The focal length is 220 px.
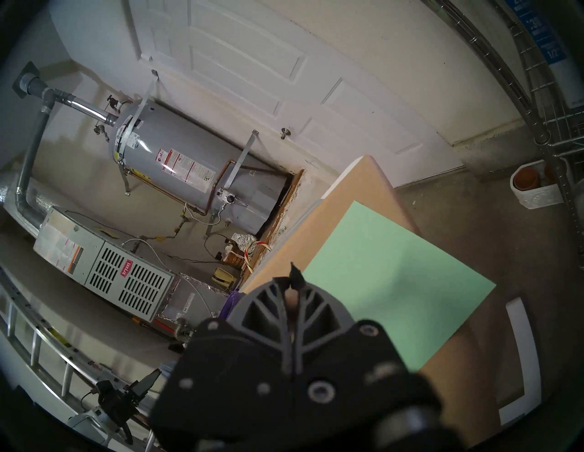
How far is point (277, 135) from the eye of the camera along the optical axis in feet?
5.222

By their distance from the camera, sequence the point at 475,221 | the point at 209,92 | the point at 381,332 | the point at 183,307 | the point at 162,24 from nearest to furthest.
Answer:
the point at 381,332, the point at 475,221, the point at 162,24, the point at 209,92, the point at 183,307

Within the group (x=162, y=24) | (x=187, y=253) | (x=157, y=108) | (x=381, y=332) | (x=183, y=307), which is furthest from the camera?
(x=187, y=253)

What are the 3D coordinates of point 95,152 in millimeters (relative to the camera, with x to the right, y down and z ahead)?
(-1947, -681, 1922)

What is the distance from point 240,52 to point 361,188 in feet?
3.731

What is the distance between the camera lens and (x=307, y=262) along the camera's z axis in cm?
34.2

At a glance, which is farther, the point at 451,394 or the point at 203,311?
the point at 203,311

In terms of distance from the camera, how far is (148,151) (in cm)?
159.8

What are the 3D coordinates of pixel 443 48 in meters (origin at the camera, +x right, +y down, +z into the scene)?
(0.492, -0.547, 0.572)

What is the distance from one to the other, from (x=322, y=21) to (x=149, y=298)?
1749 mm

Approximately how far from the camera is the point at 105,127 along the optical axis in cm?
180.7

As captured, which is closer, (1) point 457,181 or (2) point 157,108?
(1) point 457,181

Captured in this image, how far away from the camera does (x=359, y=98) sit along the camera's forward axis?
98.5 cm

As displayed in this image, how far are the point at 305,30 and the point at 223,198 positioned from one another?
119.5 cm

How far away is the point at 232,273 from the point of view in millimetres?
1897

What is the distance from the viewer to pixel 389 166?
1347mm

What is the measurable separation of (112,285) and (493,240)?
206.9 cm

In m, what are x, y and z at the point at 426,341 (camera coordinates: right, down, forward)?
(0.085, 0.075, 0.123)

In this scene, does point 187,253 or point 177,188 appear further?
point 187,253

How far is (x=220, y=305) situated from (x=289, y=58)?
1651 mm

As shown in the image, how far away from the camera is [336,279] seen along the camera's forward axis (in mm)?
246

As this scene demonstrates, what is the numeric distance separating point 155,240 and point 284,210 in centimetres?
126.4

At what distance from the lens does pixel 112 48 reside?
1.276m
